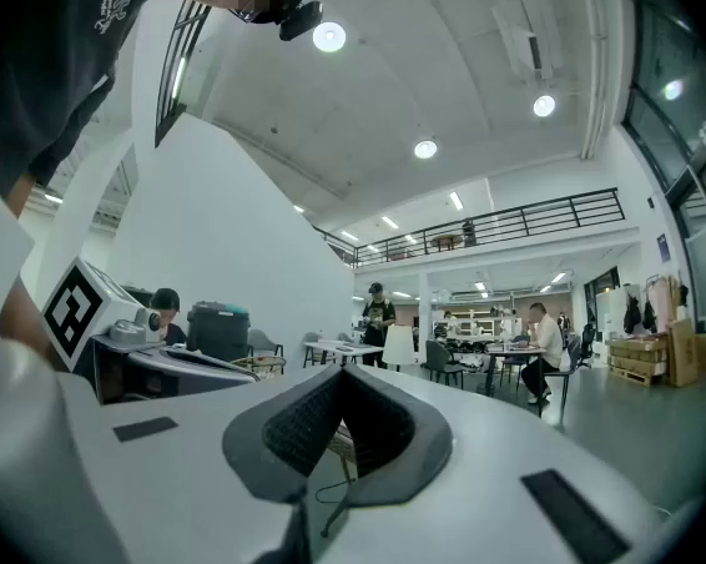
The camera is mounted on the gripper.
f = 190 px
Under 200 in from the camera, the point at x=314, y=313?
Yes

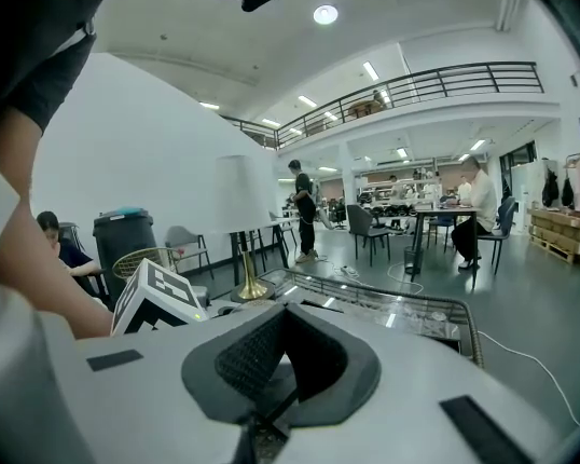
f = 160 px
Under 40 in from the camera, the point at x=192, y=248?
No

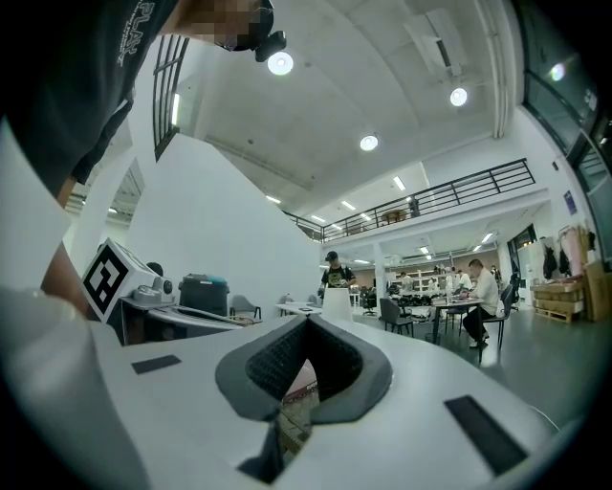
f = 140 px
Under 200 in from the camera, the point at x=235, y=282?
Yes

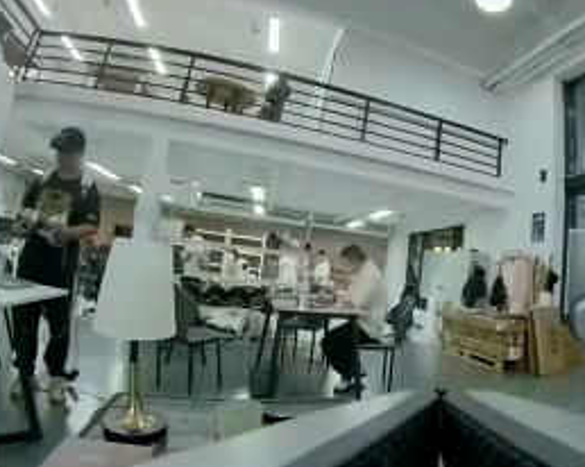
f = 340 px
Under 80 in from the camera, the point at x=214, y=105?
No

